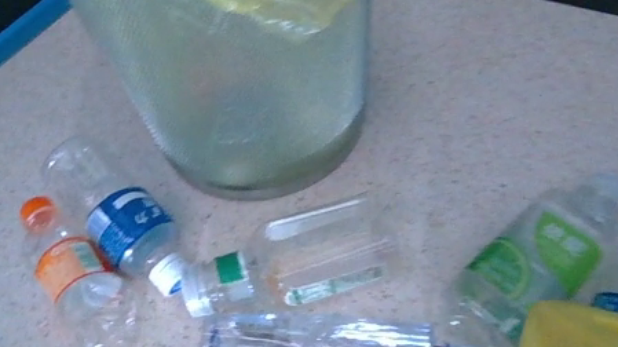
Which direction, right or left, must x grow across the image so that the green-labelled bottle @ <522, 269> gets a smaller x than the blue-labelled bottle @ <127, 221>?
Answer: left
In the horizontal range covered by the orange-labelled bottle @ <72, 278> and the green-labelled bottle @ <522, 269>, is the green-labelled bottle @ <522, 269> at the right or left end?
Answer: right
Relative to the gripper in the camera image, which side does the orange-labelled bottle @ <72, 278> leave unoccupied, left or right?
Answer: right
